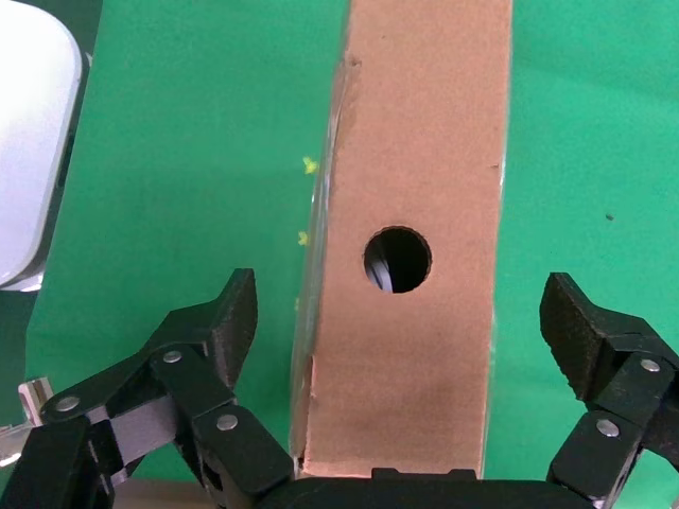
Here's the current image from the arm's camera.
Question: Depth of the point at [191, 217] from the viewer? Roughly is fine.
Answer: 38 centimeters

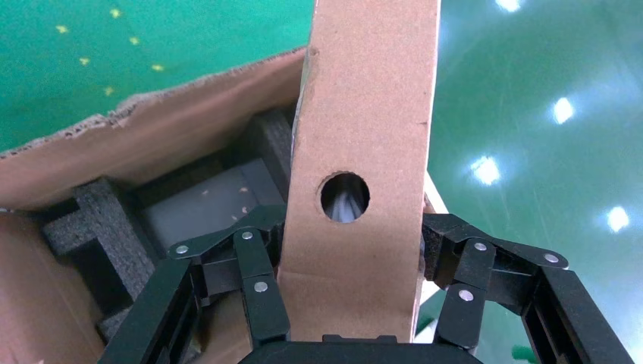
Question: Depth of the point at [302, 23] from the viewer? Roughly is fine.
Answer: 59 centimeters

